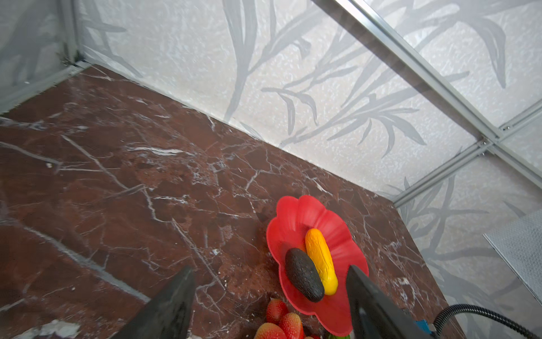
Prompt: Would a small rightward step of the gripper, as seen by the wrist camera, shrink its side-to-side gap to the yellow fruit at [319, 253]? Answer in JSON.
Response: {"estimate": "yes"}

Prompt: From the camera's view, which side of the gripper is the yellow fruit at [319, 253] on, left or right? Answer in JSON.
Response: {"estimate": "right"}

